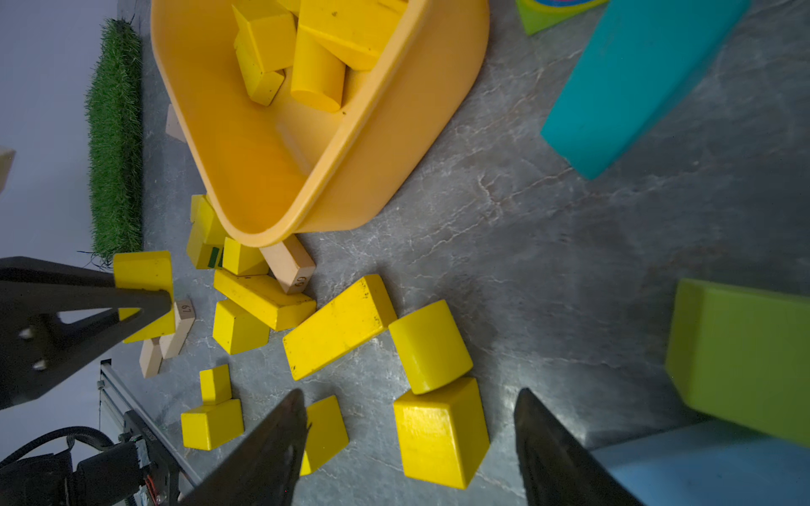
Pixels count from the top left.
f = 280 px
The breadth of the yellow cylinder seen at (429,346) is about 2.9 cm.
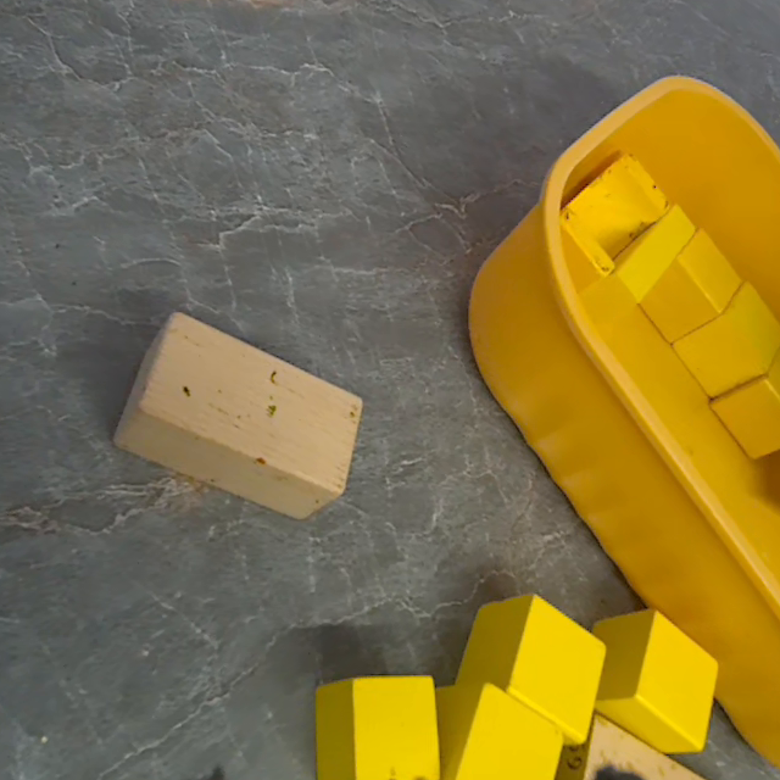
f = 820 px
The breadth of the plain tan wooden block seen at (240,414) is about 3.8 cm.
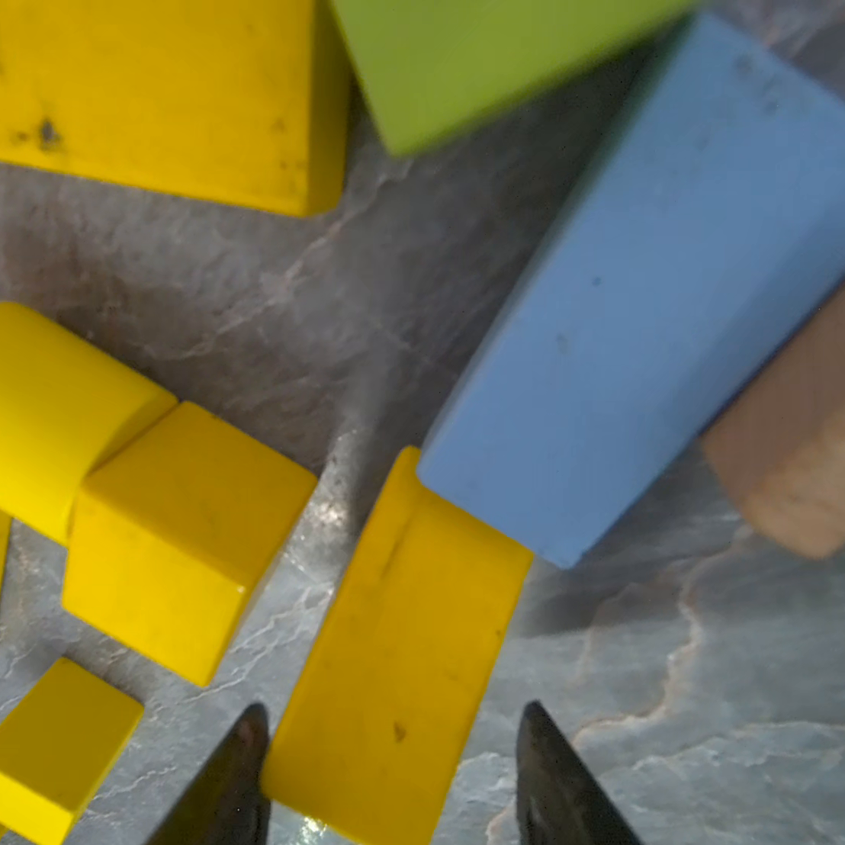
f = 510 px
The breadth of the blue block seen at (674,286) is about 2.9 cm.
